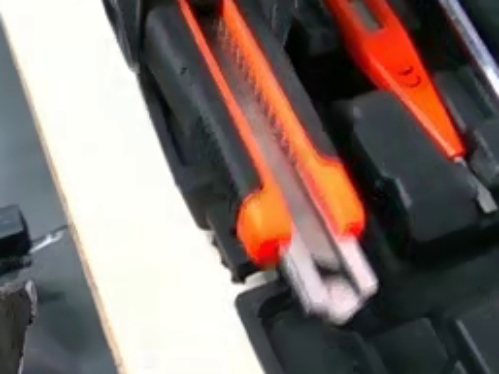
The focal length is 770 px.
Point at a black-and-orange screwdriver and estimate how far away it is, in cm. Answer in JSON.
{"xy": [381, 49], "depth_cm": 23.3}
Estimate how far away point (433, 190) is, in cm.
20.8
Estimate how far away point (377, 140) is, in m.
0.22
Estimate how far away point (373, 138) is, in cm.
21.7
